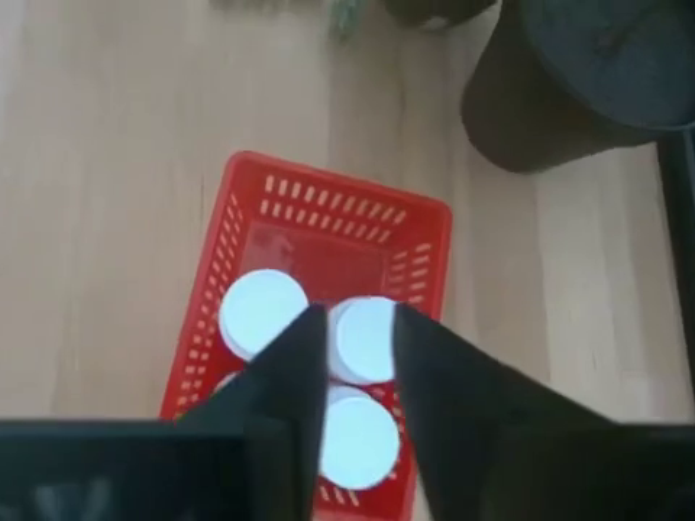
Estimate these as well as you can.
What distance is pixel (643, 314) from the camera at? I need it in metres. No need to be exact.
The distance from the camera to pixel (643, 314) is 0.32 metres.
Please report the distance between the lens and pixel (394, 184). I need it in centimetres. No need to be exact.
Along the camera's viewing axis, pixel (394, 184) is 30 centimetres out.
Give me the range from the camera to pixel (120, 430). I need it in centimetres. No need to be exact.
In camera coordinates, pixel (120, 430) has a depth of 4 centimetres.
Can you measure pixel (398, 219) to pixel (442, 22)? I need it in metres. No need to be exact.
The straight-line distance between pixel (398, 219) and pixel (442, 22) is 0.15 metres.
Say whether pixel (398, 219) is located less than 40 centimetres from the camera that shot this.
yes
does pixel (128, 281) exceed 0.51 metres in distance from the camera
no
